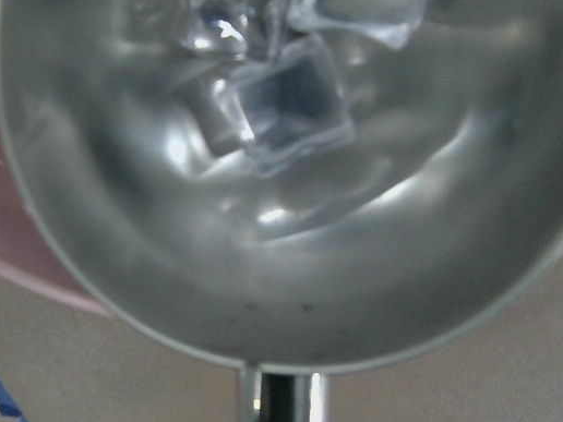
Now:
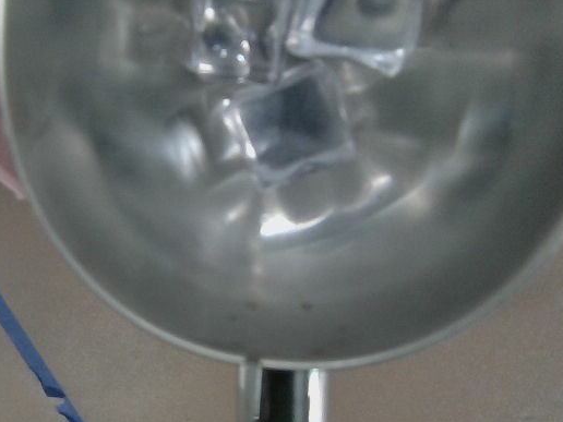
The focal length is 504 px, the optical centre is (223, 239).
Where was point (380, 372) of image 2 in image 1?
[360, 397]
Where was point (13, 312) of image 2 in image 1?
out of view
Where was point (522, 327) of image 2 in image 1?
[512, 354]
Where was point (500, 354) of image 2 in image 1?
[488, 382]
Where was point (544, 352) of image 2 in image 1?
[535, 381]
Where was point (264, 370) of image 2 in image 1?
moved
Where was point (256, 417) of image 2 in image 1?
moved
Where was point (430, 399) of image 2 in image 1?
out of view
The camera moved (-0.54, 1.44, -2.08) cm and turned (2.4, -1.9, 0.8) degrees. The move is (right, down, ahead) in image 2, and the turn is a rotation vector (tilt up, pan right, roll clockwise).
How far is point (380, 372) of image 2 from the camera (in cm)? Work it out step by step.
Match in image 1: (360, 397)
Lens distortion: small
Corrected for the turn = (360, 397) rotated by (-2.4, 1.9, -0.8) degrees = (383, 420)
Shift in y = 420 − 372 = 48 px
Pixels from centre = 420 − 239 = 181 px
Depth = (focal length × move down − pixels from centre × move ahead) ÷ shift = (504 × 1.44 − 181 × (-2.08)) ÷ 48 = (725.76 − (-376.48)) ÷ 48 = 1102.24 ÷ 48 = 23.0 cm
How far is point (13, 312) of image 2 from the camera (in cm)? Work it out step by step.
Match in image 1: out of view, so can't triangulate
Depth by eye ≈ 25.5 cm
